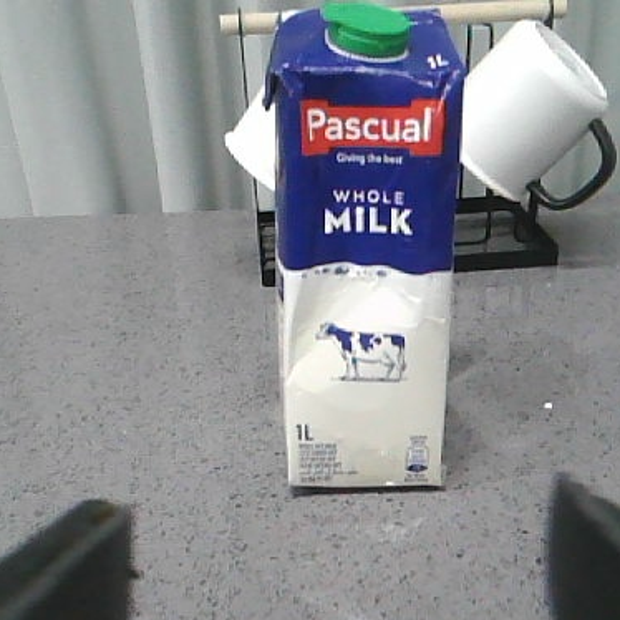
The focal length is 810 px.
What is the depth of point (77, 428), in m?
0.450
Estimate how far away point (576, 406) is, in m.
0.456
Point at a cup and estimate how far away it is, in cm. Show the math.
Pixel: (534, 98)
Endpoints: (485, 183), (590, 70)
Size in the image = sqrt((590 - 485)^2 + (183 - 70)^2) = 154 px
Actual size ≈ 10.5 cm
Depth = focal length * actual size / size in the image = 810 * 10.5 / 154 = 55.2 cm
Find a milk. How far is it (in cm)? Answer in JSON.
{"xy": [368, 125], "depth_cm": 31.2}
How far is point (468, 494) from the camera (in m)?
0.390
